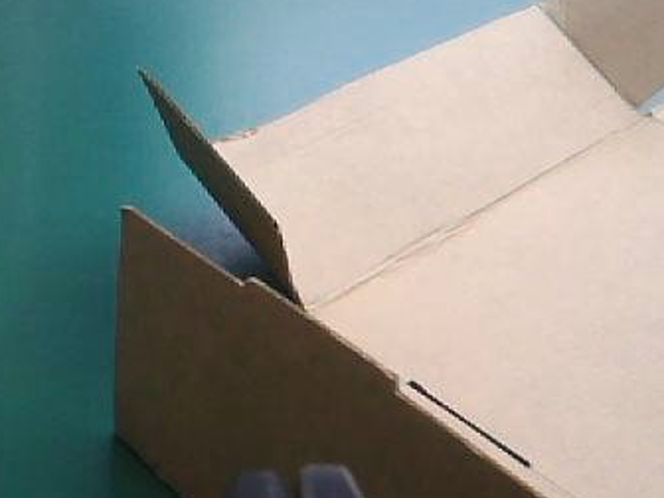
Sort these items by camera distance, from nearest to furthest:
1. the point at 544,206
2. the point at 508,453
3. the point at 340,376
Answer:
the point at 340,376, the point at 508,453, the point at 544,206

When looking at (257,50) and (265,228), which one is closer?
(265,228)

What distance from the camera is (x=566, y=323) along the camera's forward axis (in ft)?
1.468

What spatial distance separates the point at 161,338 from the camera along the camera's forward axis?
32.5 cm

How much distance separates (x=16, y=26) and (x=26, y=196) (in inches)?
8.48

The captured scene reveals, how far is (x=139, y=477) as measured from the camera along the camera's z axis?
0.357 meters

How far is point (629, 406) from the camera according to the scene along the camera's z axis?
1.333 feet

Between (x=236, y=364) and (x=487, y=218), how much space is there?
0.246m

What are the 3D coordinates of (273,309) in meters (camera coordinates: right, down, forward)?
(-0.016, 0.017, 0.275)

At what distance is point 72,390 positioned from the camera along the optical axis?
0.392 meters

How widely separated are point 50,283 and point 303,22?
32.9cm

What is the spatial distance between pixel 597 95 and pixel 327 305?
24.3 centimetres

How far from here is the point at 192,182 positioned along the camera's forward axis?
0.524m

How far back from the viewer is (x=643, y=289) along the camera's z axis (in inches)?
18.58

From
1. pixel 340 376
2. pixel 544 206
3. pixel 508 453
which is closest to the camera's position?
pixel 340 376

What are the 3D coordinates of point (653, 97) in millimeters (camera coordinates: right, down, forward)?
(198, -93, 624)

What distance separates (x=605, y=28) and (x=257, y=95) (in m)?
0.208

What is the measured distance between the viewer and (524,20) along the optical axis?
23.26 inches

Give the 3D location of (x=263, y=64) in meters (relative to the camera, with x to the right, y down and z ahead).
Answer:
(-0.045, -0.122, 0.646)

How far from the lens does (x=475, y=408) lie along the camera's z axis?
399 mm

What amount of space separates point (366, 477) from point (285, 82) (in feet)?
1.303

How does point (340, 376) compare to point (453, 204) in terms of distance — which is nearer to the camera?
point (340, 376)
